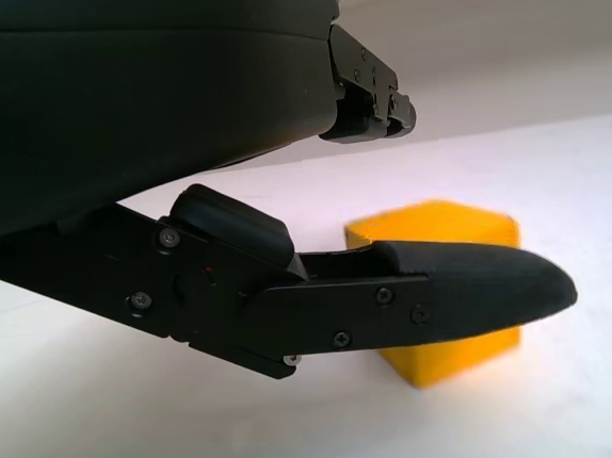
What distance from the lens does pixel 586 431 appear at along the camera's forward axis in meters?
0.122

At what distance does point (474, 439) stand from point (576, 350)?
5.8 centimetres

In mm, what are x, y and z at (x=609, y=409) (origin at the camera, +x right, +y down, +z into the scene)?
(92, 55, 128)

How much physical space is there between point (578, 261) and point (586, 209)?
63mm

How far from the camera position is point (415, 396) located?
0.150 m

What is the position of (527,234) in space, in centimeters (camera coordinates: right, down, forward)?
(12.7, 0.3, 24.0)

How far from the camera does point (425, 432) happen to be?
134 mm

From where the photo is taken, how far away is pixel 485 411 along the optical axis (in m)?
0.138

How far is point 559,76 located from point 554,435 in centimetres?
48.0

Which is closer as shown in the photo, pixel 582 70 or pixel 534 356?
pixel 534 356

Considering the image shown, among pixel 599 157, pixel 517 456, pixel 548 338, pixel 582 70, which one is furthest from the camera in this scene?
pixel 582 70

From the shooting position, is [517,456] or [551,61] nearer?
[517,456]

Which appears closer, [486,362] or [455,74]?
[486,362]

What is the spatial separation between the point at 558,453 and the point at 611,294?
9.3 centimetres

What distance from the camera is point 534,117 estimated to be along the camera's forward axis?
0.506 meters

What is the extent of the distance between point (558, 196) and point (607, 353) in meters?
0.154

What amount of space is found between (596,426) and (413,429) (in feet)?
0.171

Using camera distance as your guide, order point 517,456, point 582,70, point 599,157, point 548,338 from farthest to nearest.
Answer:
1. point 582,70
2. point 599,157
3. point 548,338
4. point 517,456

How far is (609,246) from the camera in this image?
213 mm

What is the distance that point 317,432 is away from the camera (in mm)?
142

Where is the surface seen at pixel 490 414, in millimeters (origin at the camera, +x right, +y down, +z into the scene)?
(60, 60, 136)

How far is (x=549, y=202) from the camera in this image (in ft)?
0.886

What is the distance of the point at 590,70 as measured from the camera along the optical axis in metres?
0.464
